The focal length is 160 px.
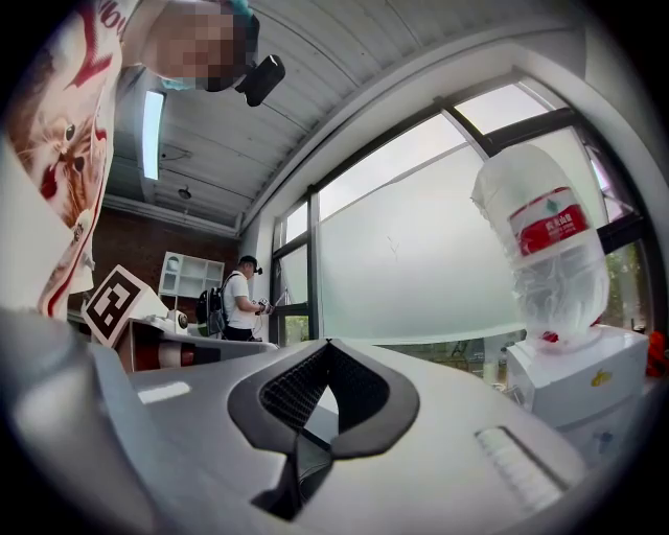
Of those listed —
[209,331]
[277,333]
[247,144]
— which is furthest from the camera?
[277,333]

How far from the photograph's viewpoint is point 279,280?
2153 millimetres

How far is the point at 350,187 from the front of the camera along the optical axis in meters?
1.49

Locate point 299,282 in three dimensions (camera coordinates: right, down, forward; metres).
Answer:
(-0.401, 0.233, 1.829)

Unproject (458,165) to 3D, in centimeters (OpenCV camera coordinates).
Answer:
(82.9, -64.7, 78.6)

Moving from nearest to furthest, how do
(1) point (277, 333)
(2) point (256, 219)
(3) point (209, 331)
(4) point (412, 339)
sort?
1. (4) point (412, 339)
2. (3) point (209, 331)
3. (1) point (277, 333)
4. (2) point (256, 219)

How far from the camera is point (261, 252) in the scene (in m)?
2.14

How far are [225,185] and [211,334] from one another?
207.5 cm

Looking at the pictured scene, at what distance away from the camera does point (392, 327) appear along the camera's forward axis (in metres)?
0.97

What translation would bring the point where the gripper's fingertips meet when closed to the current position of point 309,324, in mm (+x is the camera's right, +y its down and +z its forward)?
(-206, 506, 1262)

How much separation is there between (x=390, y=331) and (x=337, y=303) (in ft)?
1.71

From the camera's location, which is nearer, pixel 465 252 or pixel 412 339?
pixel 465 252

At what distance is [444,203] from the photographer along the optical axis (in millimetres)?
844

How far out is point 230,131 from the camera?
1.23 m

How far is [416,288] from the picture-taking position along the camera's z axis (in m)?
0.91

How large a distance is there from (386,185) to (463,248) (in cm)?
76.7

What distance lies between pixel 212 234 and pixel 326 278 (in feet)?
8.08

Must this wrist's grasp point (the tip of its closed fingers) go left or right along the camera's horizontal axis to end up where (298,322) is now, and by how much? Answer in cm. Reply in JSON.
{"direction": "left", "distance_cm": 41.0}

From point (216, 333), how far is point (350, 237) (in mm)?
1430

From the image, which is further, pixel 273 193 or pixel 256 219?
pixel 256 219

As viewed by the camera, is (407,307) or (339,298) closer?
(407,307)

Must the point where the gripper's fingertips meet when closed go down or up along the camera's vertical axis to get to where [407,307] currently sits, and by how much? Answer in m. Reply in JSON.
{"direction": "down", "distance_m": 0.231}

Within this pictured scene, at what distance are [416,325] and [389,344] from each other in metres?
0.23

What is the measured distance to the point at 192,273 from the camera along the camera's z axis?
6.551 ft

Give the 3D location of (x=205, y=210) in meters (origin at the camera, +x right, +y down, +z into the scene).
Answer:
(-2.340, -0.959, 2.344)

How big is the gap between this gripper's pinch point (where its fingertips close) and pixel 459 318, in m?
0.95

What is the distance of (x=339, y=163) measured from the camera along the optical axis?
158.0cm
